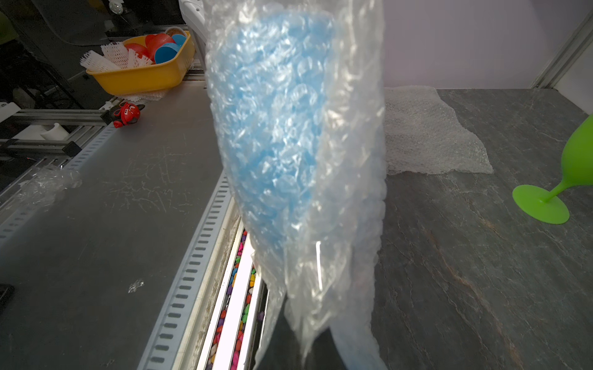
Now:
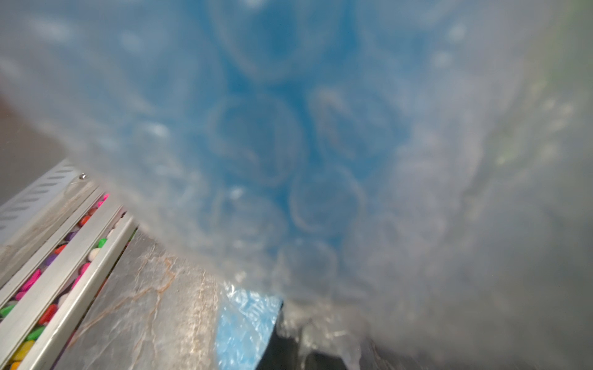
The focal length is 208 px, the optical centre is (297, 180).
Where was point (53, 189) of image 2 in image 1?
[225, 195]
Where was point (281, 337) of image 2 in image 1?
on the gripper
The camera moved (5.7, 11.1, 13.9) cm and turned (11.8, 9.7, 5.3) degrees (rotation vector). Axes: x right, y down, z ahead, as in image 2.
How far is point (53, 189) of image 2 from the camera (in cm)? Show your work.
Same point in image 1: (225, 195)
Lens distortion: small
Without the rotation = (225, 195) rotated by (-11.8, -9.7, -5.3) degrees = (183, 252)
Disparity in x = 183 − 53 = 130 px
Pixels from centre = 183 − 297 = -114 px
Depth = (focal length × move right − pixels from centre × move ahead) / disparity = (208 × 5.7 − (-114) × 13.9) / 130 = (1185.6 − (-1584.6)) / 130 = 2770.2 / 130 = 21.3 cm
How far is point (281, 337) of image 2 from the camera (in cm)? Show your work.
Same point in image 1: it moves with the camera, so can't triangulate
Depth ≈ 7.0 cm
